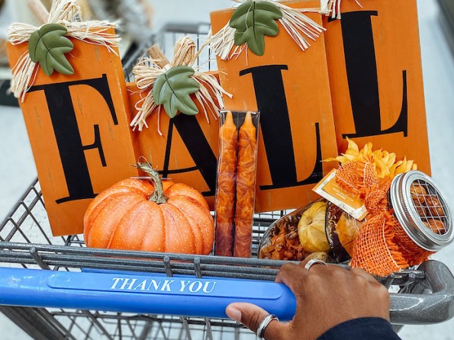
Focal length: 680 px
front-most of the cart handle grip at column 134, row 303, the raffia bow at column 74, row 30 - the cart handle grip
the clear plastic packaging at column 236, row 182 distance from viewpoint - 80.9 cm
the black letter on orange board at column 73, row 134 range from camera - 82.6 cm
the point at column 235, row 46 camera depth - 78.1 cm
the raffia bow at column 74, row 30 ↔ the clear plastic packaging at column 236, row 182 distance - 25.5 cm
